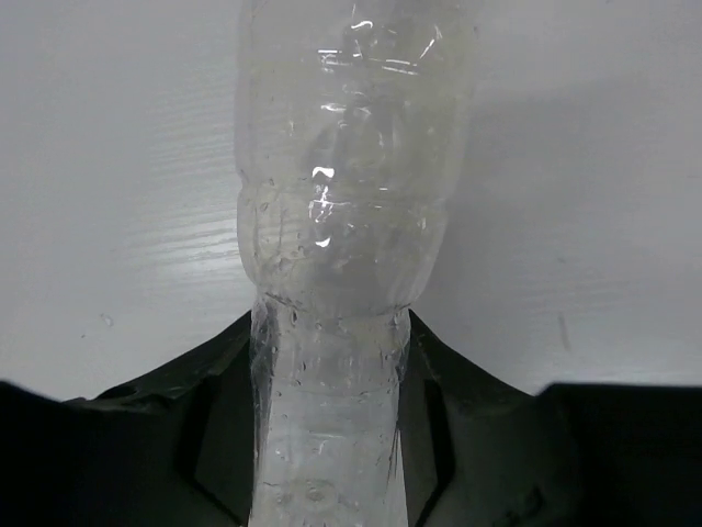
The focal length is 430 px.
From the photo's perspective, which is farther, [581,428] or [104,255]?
[104,255]

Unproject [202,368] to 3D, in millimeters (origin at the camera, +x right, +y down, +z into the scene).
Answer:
(-30, 21, 88)

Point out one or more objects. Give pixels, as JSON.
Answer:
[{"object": "clear plastic bottle", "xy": [346, 165]}]

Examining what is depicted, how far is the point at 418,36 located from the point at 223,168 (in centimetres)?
10.0

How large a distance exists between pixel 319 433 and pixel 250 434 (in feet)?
0.166

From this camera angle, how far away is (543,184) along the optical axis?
0.614 feet

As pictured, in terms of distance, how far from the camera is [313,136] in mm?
172

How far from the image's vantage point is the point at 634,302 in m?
0.192

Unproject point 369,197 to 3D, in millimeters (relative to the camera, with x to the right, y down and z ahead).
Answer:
(7, -28, 172)

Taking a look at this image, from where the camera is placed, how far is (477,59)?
18.1cm

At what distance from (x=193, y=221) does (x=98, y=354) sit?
8.3 centimetres

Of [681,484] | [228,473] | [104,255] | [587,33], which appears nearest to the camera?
[681,484]

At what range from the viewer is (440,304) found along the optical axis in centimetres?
19.7

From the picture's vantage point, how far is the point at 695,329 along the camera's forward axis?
0.193 m

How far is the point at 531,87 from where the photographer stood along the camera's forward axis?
0.596 feet

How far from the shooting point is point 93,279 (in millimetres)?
204

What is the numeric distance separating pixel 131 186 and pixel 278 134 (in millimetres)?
76

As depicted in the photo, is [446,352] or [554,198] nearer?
[446,352]
